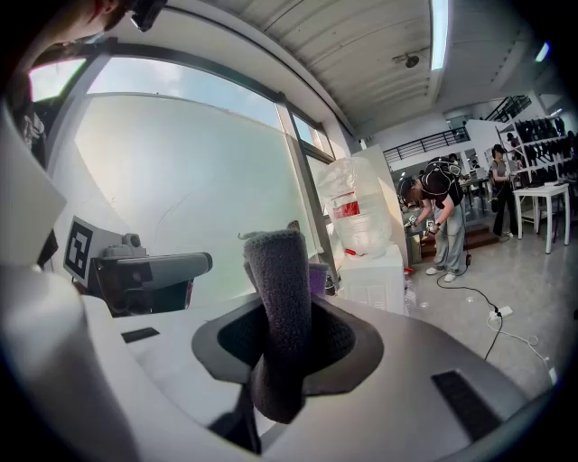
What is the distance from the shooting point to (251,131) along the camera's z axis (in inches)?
37.16

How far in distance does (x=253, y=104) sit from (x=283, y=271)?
1.595 metres

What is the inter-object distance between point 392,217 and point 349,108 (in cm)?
211.3

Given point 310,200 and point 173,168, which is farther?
point 310,200

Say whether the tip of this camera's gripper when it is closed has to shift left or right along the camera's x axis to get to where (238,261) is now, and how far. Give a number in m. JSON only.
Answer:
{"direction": "left", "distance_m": 0.289}

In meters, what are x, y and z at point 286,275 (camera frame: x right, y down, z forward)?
(-0.002, 0.025, 0.069)

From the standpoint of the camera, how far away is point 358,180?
1.719 ft

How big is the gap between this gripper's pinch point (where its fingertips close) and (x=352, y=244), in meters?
0.585

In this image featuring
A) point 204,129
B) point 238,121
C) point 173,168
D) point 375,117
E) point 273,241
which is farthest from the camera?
point 375,117

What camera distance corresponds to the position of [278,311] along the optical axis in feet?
0.222

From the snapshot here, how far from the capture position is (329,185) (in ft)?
2.030

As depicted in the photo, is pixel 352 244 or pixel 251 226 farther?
pixel 251 226

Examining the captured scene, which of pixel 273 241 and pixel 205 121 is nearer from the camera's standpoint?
pixel 273 241

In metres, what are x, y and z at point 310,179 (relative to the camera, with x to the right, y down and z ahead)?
(0.178, -0.449, 1.193)

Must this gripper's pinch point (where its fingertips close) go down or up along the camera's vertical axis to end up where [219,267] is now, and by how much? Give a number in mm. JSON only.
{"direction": "down", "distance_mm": 153}

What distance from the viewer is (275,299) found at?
68mm

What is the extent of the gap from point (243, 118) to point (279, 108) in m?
0.606

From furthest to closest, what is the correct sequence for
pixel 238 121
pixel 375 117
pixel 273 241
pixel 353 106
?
pixel 375 117 > pixel 353 106 > pixel 238 121 > pixel 273 241

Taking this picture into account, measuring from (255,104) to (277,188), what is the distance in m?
0.934

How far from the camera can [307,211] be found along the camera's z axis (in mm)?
1245

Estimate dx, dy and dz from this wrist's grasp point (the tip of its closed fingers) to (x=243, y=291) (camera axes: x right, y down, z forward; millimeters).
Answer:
(-266, 309, 618)

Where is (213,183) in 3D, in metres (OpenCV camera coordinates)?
(-0.435, -0.253, 0.692)

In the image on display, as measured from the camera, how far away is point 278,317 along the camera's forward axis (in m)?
0.068

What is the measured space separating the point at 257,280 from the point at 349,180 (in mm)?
584

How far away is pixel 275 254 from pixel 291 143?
142.3 centimetres

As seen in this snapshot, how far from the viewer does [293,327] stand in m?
0.069

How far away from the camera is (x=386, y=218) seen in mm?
522
